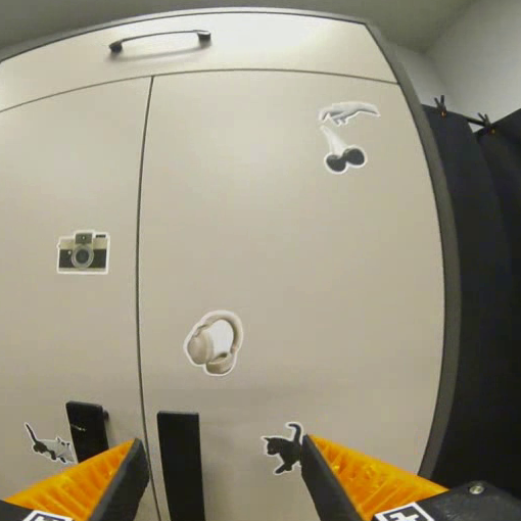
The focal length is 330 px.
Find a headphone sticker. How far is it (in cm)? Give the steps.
Position in the image: (210, 352)
Edges: (193, 327), (236, 352)
Size in the image = sqrt((236 - 193)^2 + (352 - 327)^2) = 50 px
Physical size: about 4.0 cm
Distance from the camera = focal length * physical size / size in the image = 330 * 4.0 / 50 = 26.4 cm
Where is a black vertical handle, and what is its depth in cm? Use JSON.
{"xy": [179, 424], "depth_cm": 22.6}
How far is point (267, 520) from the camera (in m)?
0.240
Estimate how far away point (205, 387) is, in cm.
24.9
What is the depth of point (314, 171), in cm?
25.3
